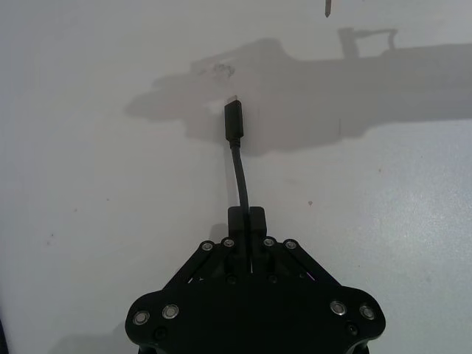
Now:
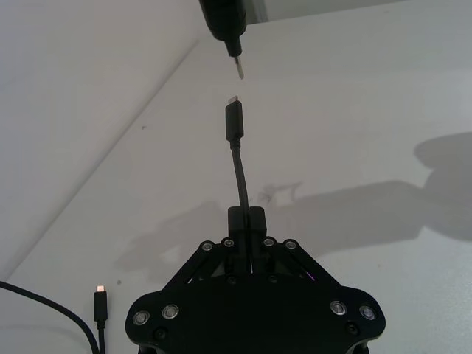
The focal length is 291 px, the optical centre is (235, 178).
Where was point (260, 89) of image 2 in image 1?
out of view
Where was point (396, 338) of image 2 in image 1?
[392, 257]
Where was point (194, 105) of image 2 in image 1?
out of view
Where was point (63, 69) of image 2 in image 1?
out of view
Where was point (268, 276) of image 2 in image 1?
on the gripper
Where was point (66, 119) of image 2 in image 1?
out of view
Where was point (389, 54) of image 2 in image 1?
out of view
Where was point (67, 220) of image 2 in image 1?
out of view
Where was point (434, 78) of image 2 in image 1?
out of view
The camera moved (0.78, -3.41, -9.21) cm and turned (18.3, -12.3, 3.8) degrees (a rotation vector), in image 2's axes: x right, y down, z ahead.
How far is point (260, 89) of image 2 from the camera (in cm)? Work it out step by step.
Same point in image 1: out of view, so can't triangulate
Depth ~ 48.0 cm
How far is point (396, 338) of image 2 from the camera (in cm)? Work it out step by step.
Same point in image 1: (392, 257)
Lens distortion: small
With the camera's turn undone = (392, 257) rotated by (-18.3, 12.3, -3.8) degrees = (534, 380)
Shift in x = 534 - 396 = 138 px
Pixels from centre = 534 - 235 = 299 px
Depth = (focal length * move right - pixels from centre * move ahead) / shift = (291 * 0.78 - 299 * (-9.21)) / 138 = (226.98 - (-2753.79)) / 138 = 2980.77 / 138 = 21.6 cm
